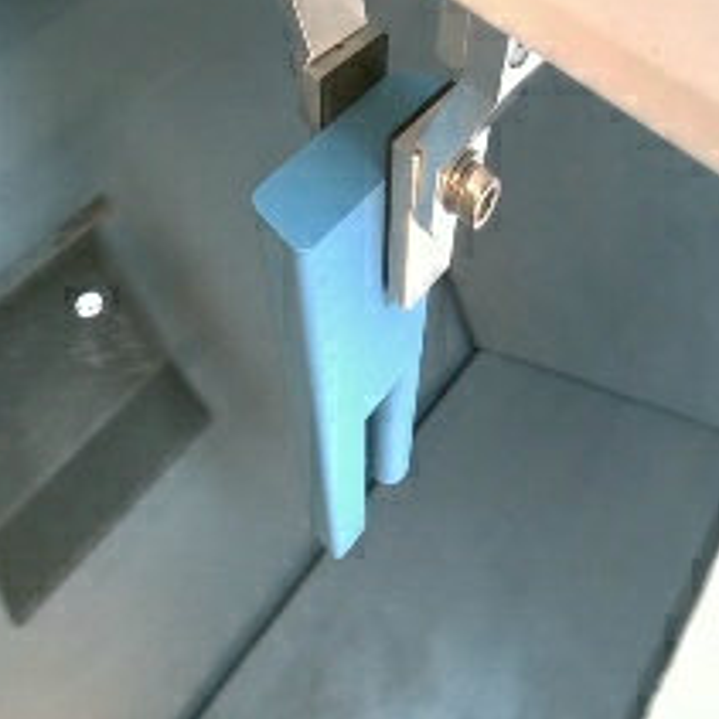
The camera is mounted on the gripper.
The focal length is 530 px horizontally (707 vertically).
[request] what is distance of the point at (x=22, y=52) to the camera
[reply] Approx. 267mm.
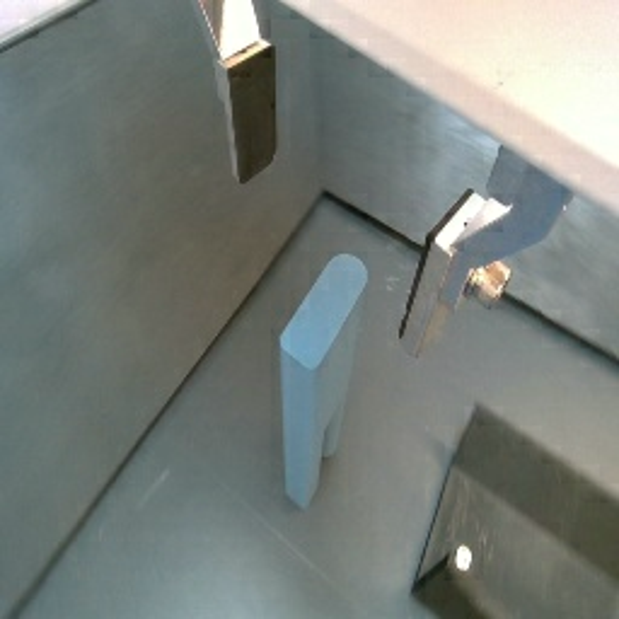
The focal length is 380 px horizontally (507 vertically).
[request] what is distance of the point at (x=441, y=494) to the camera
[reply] Approx. 281mm.
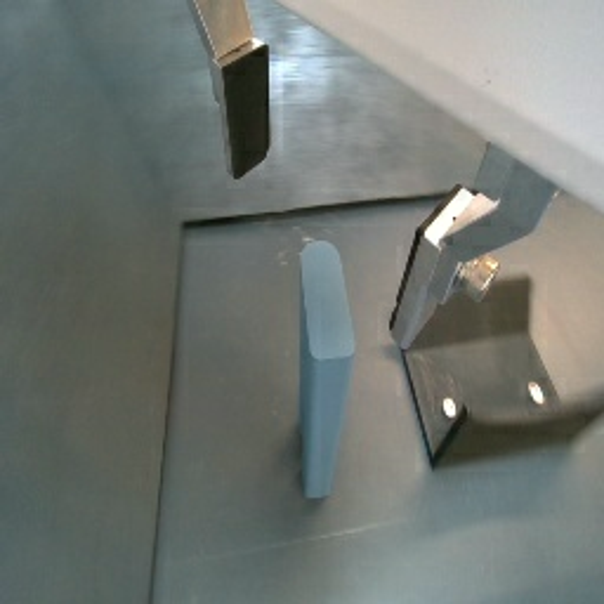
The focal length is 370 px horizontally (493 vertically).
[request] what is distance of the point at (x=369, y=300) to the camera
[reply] Approx. 360mm.
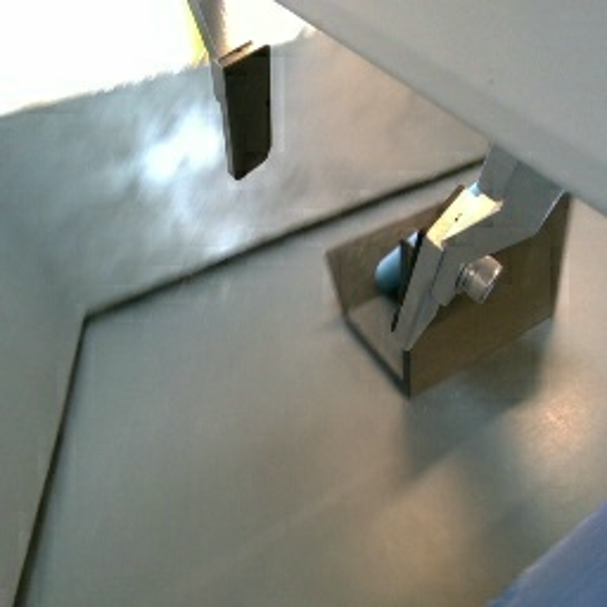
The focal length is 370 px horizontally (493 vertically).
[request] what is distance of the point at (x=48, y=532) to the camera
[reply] Approx. 196mm.
